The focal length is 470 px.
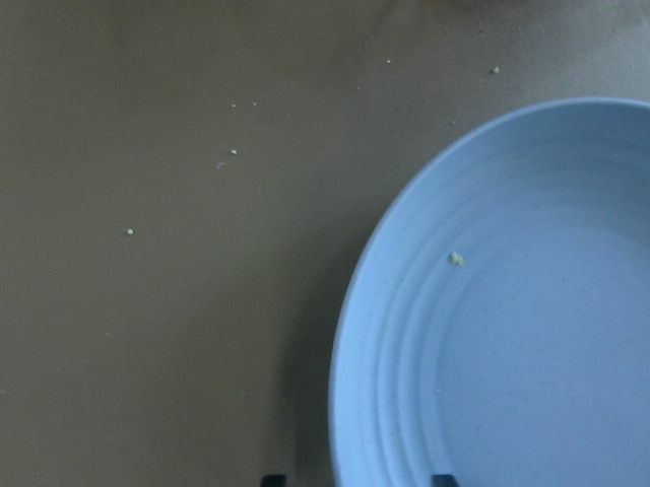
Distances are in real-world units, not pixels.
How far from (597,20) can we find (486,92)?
0.072 meters

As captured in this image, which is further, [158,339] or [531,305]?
[531,305]

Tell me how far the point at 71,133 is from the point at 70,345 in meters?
0.079

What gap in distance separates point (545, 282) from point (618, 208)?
0.050 m

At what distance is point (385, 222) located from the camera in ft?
0.517

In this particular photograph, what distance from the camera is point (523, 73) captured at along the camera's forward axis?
0.212m

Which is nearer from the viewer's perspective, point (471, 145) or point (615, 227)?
point (471, 145)

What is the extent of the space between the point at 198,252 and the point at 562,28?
0.193 meters

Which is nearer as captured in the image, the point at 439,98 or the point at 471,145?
the point at 471,145

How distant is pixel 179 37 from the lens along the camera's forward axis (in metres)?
0.190

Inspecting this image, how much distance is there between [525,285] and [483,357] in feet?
0.115

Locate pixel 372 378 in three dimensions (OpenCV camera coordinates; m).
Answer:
(0.016, 0.045, 0.162)

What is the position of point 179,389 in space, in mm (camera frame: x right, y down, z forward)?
(-52, 51, 169)

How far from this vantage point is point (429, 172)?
0.164 m

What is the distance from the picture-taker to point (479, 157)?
17.8cm

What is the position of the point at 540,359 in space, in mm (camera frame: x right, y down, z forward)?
(86, 45, 189)

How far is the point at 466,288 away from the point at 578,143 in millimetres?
76

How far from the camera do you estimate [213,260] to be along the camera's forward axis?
0.178 meters

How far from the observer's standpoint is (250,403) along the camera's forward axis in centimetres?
17.2

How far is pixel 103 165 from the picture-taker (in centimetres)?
17.7

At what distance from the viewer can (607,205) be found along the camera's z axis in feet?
0.676
